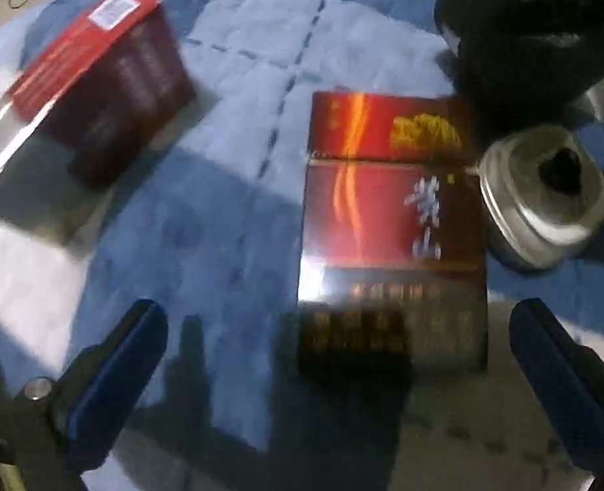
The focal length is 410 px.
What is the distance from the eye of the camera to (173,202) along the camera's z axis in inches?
5.74

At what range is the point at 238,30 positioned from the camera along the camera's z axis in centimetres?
16.6

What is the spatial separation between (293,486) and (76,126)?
0.446ft

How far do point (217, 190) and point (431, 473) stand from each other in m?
0.125

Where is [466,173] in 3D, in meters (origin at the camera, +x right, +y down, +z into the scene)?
(0.050, -0.021, 0.114)

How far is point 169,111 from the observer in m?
0.149

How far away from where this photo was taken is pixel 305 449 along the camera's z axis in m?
0.122

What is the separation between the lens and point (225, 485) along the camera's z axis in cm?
12.0

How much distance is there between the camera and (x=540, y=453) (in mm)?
113

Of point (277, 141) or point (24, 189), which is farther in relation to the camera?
point (277, 141)

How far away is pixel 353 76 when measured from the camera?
15.4cm

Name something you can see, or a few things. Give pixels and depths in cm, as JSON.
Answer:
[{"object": "round tin", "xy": [542, 197], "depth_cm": 10.5}, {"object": "flat red carton", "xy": [394, 228], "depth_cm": 11.1}]

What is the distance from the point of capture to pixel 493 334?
0.125m

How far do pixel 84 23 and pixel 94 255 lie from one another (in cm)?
8.5

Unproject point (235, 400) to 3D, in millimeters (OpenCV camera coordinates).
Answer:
(-23, 53, 128)

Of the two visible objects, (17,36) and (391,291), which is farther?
(17,36)

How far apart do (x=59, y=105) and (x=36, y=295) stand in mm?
82

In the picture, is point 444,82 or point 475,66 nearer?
point 475,66
